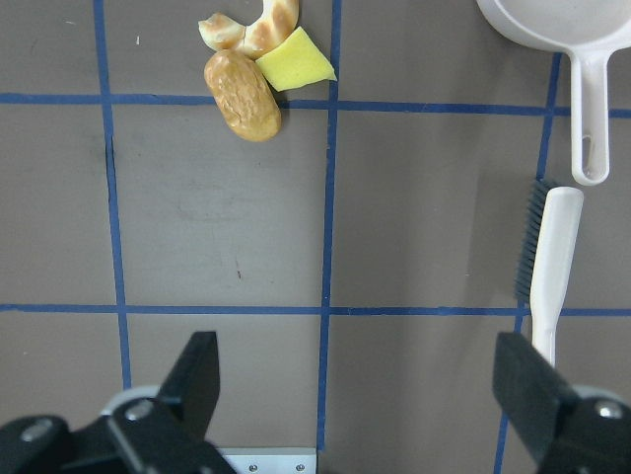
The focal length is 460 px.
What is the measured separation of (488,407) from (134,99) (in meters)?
0.545

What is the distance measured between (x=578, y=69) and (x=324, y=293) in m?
0.346

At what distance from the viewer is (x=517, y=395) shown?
0.404ft

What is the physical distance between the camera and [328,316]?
53.6 centimetres

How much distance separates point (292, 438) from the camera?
1.819 feet

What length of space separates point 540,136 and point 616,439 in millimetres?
490

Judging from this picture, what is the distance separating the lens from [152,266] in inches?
20.40

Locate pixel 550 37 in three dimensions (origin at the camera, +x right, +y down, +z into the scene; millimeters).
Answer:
(253, -218, 498)

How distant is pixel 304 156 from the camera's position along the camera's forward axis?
508mm

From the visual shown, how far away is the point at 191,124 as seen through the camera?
498mm

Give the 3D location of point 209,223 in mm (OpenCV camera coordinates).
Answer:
(-124, -14, 514)

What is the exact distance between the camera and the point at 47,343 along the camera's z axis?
0.525 meters

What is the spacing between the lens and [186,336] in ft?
1.736

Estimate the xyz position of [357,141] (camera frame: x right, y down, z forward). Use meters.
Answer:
(0.042, -0.105, 0.508)

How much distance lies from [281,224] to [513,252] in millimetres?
272

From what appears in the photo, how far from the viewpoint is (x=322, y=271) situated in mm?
527

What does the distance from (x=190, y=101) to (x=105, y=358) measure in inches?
12.26

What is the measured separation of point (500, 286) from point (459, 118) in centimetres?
20.1
